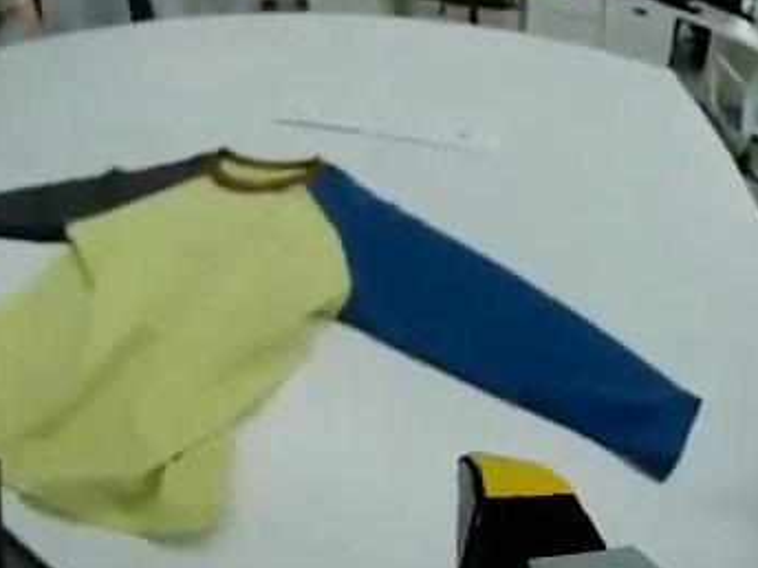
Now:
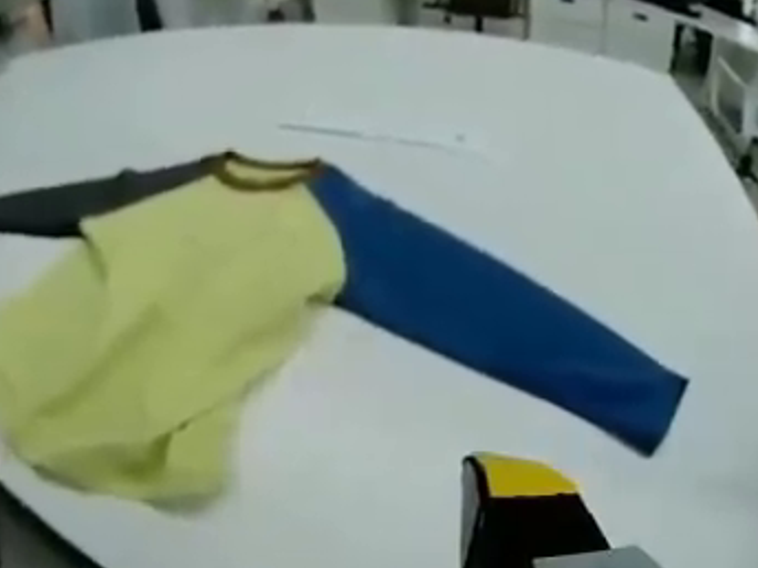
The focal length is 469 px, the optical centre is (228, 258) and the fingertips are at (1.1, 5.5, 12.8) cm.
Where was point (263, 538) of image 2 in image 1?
out of view
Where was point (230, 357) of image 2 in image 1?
[226, 378]
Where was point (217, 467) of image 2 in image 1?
[213, 503]
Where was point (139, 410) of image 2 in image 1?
[130, 433]
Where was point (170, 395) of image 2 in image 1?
[163, 417]
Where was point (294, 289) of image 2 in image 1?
[294, 303]
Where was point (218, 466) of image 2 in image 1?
[214, 502]
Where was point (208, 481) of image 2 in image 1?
[203, 518]
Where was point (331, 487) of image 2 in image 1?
[334, 519]
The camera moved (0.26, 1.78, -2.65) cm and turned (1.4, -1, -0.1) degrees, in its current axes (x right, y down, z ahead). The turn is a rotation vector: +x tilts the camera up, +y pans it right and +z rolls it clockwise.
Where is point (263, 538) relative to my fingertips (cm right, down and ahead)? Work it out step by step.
Same point in image 1: out of view, so can't triangulate
Estimated depth ≈ 24.9 cm
Right of the camera ≈ 2.2 cm
Down from the camera ≈ 17.1 cm
Offset = (right, down, depth) - fingertips = (2.2, 17.1, 24.9) - (1.1, 5.5, 12.8) = (1.1, 11.6, 12.1) cm
Between the fingers? no
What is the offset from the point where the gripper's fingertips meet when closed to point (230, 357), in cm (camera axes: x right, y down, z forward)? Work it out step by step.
Same point in image 1: (226, 378)
Lens distortion: small
With the camera's turn undone = (226, 378) rotated by (-1.4, 1, 0.1) degrees = (234, 390)
Shift in y = 390 - 357 = 33 px
Pixels from centre = 390 - 258 = 132 px
Depth = (focal length * move down - pixels from centre * move ahead) / shift = (469 * 1.78 - 132 * (-2.65)) / 33 = (834.82 - (-349.8)) / 33 = 1184.62 / 33 = 35.9 cm
Right of the camera ≈ 0.2 cm
Down from the camera ≈ 7.7 cm
Offset = (right, down, depth) - fingertips = (0.2, 7.7, 35.9) - (1.1, 5.5, 12.8) = (-0.9, 2.2, 23.1) cm
Between the fingers? no
